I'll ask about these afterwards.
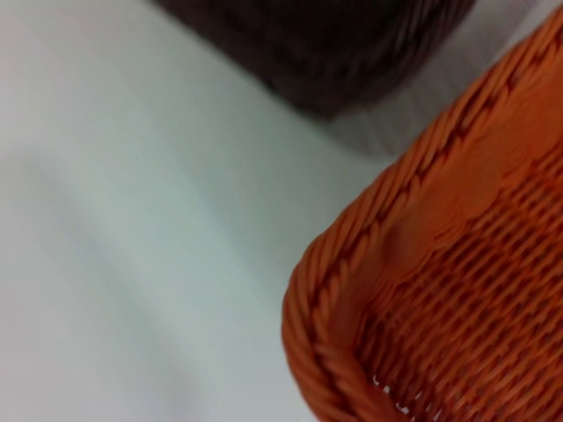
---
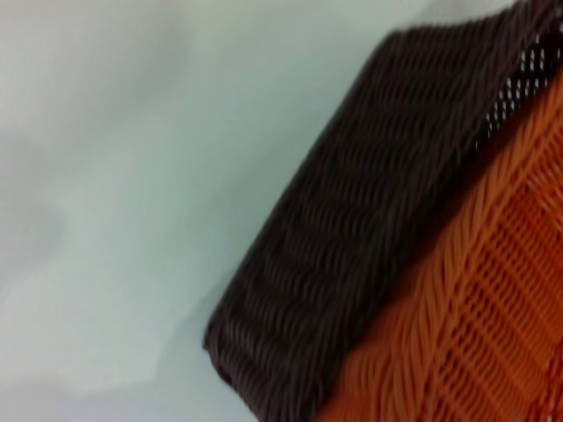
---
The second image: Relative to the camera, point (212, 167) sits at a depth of 27 centimeters.
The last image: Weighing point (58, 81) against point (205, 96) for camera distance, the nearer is point (58, 81).
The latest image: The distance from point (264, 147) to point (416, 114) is 8 centimeters.
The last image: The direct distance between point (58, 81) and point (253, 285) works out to 14 centimeters.
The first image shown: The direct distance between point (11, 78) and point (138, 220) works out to 10 centimeters.
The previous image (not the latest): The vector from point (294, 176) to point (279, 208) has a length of 2 centimeters.
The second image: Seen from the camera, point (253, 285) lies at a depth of 29 centimeters.
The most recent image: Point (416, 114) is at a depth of 27 centimeters.
